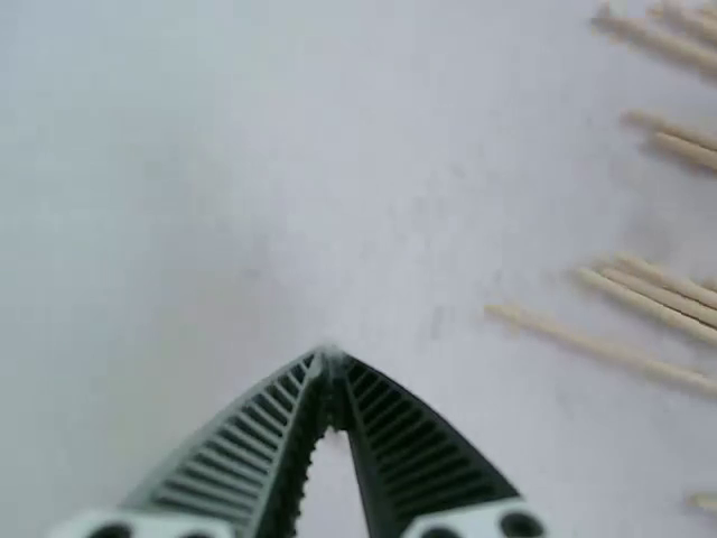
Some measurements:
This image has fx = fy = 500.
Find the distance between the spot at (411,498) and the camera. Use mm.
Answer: 84 mm
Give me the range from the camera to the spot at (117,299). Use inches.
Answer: 9.6 in
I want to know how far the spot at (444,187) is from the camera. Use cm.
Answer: 22.1 cm
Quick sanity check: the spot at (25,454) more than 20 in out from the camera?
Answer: Nope
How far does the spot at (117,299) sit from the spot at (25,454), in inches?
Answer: 3.3 in
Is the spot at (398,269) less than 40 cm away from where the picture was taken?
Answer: Yep
